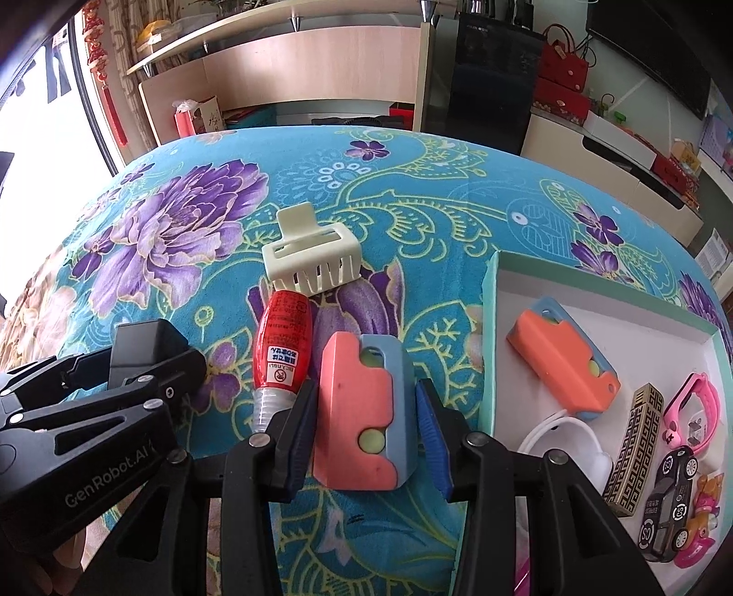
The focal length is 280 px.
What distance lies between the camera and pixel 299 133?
0.935 feet

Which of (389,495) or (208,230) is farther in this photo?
(208,230)

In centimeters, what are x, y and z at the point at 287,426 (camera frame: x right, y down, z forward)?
(-2.6, 3.7, 8.6)

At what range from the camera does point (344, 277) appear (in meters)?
0.159

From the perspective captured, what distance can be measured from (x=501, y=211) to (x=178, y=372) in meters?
0.244

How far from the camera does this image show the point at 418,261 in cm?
17.3

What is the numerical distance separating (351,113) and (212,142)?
4.143 feet

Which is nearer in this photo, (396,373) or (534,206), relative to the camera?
(396,373)

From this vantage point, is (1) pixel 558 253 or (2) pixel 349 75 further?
(2) pixel 349 75

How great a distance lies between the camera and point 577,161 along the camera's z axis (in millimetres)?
818

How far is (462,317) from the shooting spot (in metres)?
0.150

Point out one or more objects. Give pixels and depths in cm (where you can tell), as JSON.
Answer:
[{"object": "toy car", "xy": [669, 500]}, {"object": "red tube", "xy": [281, 349], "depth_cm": 12.3}, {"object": "pink-and-blue toy block", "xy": [363, 413], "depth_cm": 10.4}, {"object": "pink watch", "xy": [691, 403]}, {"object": "white tray", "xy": [496, 321]}, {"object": "gold patterned bar", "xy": [637, 440]}]

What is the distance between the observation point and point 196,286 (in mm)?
162

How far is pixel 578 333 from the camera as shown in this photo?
0.384 feet

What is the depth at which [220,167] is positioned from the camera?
0.253 meters

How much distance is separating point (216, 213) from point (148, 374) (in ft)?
0.537

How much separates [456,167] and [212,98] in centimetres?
138.2

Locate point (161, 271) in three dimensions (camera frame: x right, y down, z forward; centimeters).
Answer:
(-15.8, -3.4, 17.3)
